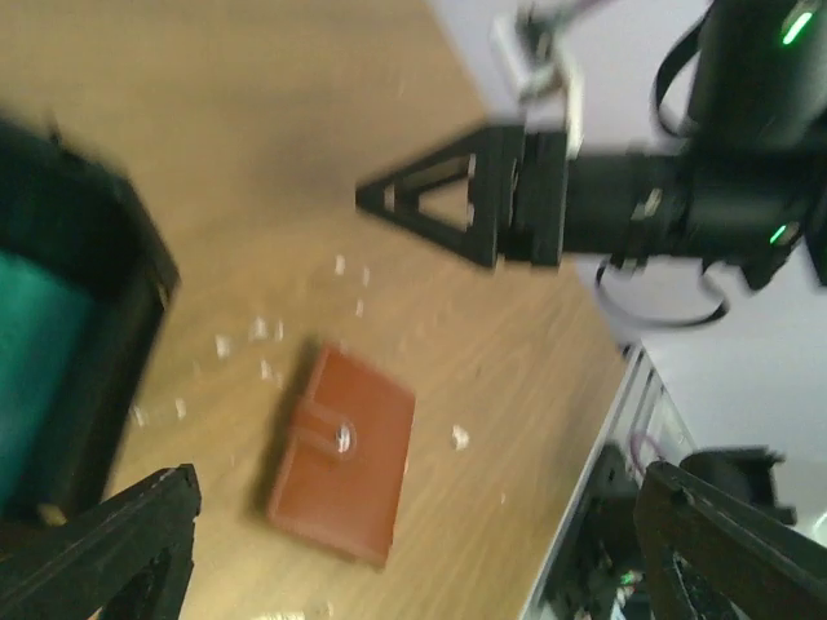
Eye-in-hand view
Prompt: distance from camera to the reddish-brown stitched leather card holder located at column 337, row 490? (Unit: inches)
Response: About 10.6 inches.

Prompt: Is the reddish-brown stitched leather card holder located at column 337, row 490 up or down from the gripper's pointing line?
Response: Down.

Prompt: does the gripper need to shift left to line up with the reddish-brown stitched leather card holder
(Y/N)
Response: Y.

